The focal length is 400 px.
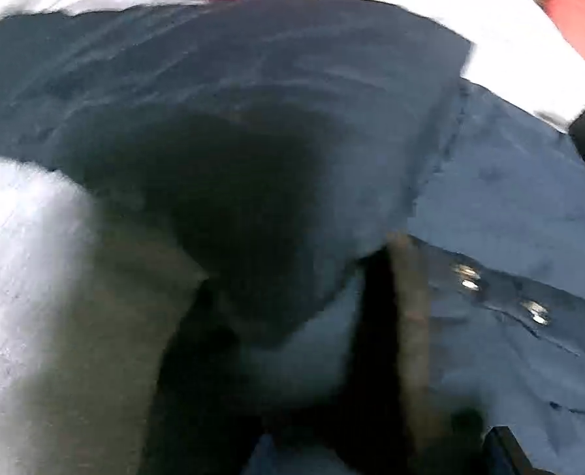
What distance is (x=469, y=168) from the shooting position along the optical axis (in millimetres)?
194

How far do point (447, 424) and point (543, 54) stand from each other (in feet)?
1.393

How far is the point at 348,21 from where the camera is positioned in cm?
14.4

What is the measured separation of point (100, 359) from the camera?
12.8 cm

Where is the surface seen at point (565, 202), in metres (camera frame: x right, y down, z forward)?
(0.160, -0.030, 0.202)

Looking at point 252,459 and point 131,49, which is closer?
point 252,459

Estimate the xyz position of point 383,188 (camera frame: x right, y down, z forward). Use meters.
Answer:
(0.025, -0.014, 0.112)

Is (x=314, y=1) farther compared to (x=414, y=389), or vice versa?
(x=314, y=1)

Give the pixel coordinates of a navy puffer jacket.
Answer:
(584, 353)

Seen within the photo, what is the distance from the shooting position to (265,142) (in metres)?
0.106

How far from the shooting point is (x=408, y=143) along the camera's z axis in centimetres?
12.1

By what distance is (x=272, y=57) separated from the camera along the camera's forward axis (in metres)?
0.129

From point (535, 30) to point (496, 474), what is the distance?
46.3 cm

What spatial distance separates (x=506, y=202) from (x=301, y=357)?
0.141 meters

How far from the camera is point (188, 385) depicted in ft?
0.394

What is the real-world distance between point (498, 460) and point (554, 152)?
21.5 cm

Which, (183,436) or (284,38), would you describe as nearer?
(183,436)

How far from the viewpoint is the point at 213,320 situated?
0.133 m
